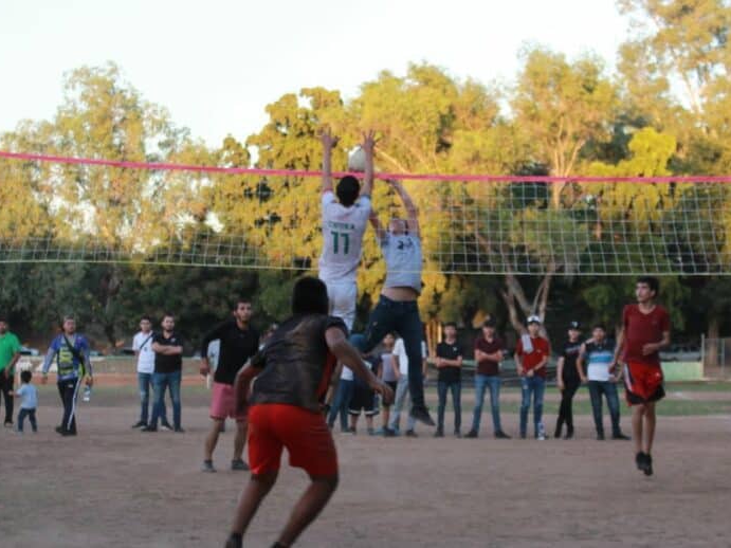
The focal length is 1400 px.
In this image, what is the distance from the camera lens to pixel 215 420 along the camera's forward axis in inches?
591

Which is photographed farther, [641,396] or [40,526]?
[641,396]

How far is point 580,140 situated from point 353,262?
47285 mm

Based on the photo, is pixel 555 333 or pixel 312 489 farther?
pixel 555 333

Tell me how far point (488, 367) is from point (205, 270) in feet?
147

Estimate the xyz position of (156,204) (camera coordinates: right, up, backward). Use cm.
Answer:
(-676, 224, -4544)

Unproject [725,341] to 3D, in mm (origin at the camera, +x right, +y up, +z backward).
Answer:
(15523, -2900, -60032)

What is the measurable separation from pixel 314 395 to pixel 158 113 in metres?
56.4

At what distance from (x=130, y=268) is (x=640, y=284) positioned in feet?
171

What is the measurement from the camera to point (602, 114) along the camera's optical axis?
2234 inches

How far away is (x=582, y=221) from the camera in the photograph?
144 feet

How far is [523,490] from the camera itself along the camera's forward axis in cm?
1281

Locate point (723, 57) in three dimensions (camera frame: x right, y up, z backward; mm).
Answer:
(17832, 10792, -69374)

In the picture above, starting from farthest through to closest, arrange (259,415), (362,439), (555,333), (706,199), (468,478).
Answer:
1. (555,333)
2. (706,199)
3. (362,439)
4. (468,478)
5. (259,415)

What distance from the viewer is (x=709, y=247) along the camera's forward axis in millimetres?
44908

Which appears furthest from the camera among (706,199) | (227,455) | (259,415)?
(706,199)

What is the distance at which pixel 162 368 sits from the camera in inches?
888

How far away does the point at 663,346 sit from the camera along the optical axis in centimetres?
1425

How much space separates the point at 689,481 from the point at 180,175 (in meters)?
37.3

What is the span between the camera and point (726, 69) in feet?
229

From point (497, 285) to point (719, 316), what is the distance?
12.7 m

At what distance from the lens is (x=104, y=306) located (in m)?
66.9

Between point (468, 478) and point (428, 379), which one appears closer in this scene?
point (468, 478)
